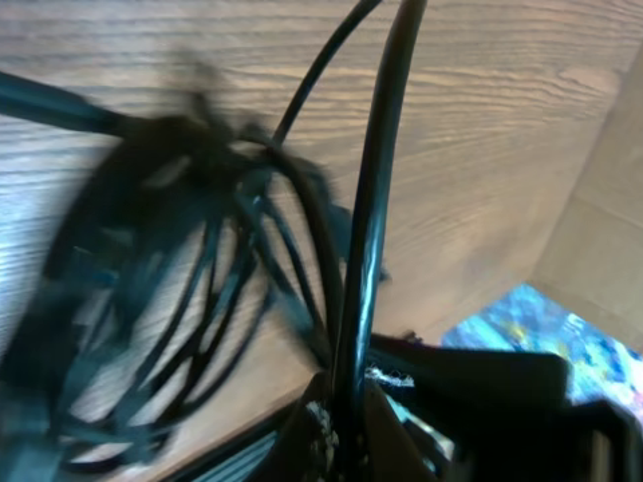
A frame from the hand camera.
[request] Range to the surface at (x=501, y=371)? I need it in centimeters. A rough figure will do. Number only.
[reply] 14
[request] I'd like the distance from the camera to the surface at (x=146, y=113). I need it in centimeters. A rough figure will do. Number only.
[reply] 24
[request] Estimate the distance from the camera to the surface at (x=19, y=137). I need it in centimeters. A rough figure will do. Number only.
[reply] 21
